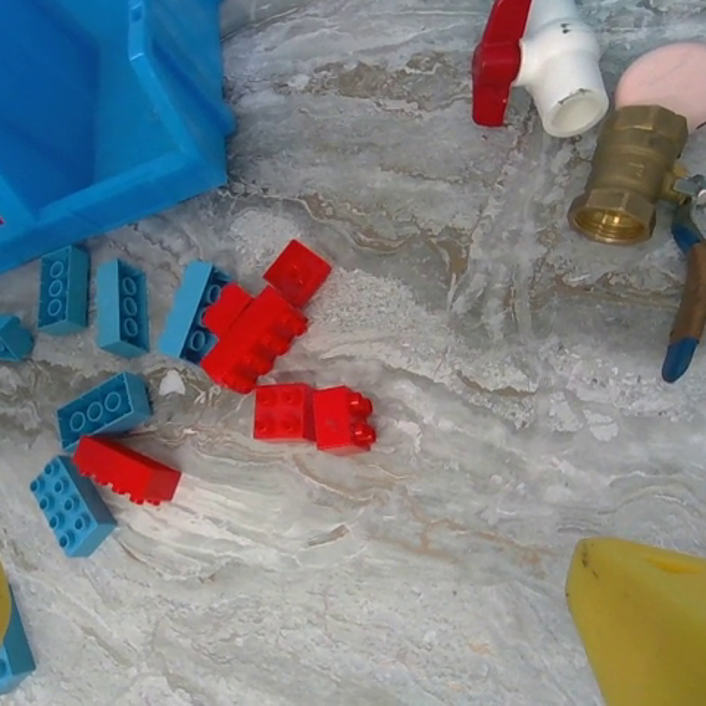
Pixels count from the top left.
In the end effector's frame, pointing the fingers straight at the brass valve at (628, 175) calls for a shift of 16.0 cm right and 3.4 cm up.
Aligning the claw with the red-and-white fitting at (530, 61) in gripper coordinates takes 13.0 cm right and 8.4 cm up.
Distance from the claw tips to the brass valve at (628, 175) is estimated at 26.1 cm.
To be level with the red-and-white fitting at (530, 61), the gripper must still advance 26.5 cm.
